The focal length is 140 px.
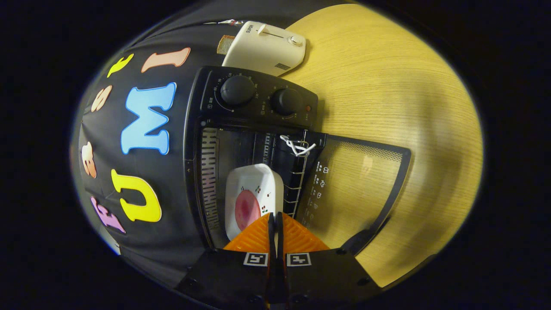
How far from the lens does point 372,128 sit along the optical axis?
0.14 m

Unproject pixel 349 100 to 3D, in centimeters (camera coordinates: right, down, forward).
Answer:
(9.8, -9.5, 16.3)

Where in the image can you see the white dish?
(254, 189)

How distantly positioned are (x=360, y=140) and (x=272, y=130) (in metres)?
0.11

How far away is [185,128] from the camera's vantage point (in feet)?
0.37

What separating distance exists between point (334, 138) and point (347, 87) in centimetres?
9.3

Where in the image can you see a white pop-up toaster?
(267, 47)

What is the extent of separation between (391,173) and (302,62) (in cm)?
28.8

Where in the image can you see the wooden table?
(400, 94)

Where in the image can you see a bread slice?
[224, 44]

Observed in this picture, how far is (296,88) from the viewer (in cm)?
15.9

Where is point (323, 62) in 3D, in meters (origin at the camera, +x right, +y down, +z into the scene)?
(0.081, -0.204, 0.185)

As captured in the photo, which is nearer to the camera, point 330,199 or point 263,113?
point 263,113

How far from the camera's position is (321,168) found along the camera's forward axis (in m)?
0.20

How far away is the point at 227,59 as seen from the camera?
196 millimetres

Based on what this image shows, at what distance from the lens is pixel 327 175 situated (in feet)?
0.64

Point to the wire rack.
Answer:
[297,181]

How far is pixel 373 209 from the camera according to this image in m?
0.14

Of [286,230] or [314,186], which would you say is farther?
[314,186]

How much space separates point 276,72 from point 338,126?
0.690 feet

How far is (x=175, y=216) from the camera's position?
518 millimetres

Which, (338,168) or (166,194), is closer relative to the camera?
(338,168)
